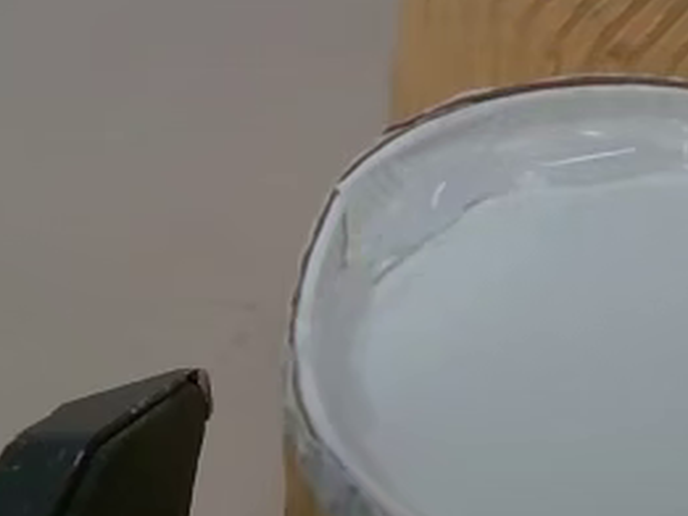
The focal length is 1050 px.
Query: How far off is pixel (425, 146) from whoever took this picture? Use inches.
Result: Maybe 3.4 in.
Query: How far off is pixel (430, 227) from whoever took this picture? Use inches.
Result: Maybe 3.2 in.
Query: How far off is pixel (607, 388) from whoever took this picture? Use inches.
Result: Maybe 2.7 in.
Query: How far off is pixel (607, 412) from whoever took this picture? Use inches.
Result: Maybe 2.7 in.
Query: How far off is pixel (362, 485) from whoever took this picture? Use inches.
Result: Maybe 2.5 in.
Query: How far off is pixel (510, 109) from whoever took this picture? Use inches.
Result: Maybe 3.4 in.
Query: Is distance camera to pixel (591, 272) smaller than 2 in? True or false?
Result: false
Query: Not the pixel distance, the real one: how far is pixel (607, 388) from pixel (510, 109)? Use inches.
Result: Around 1.1 in, point to point.
